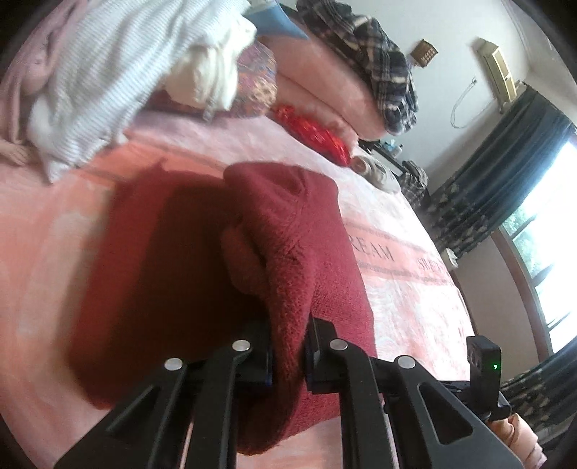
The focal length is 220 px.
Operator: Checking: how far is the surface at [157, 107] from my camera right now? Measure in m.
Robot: 0.320
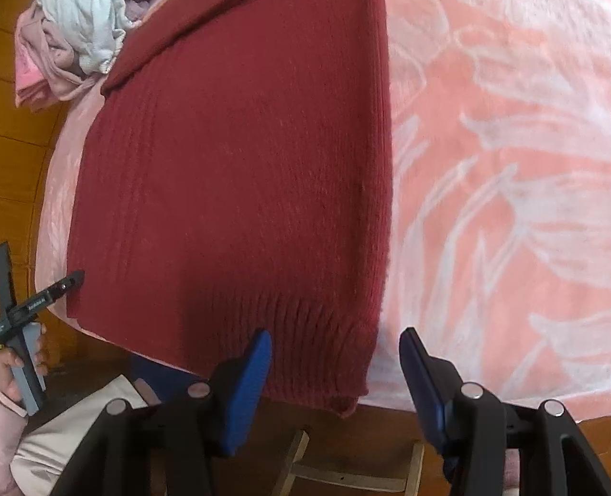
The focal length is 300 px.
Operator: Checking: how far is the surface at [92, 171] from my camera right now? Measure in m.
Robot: 0.343
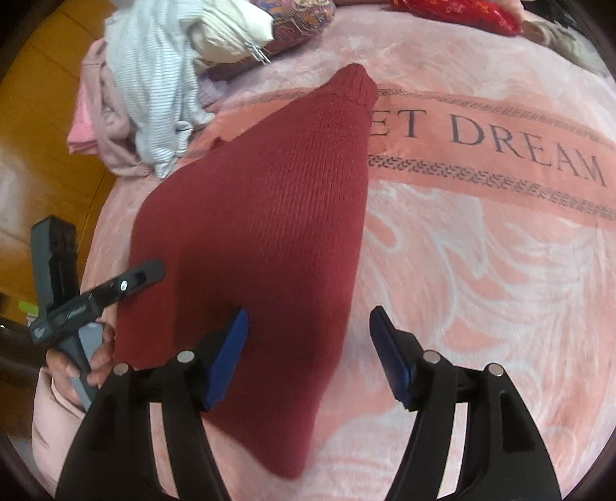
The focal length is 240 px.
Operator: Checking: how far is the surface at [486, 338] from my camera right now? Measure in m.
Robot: 0.116
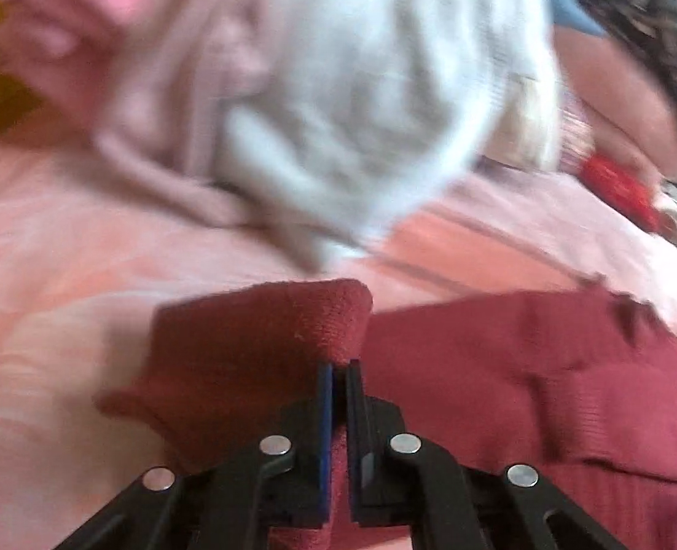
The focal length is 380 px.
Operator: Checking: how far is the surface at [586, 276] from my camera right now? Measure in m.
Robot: 0.401
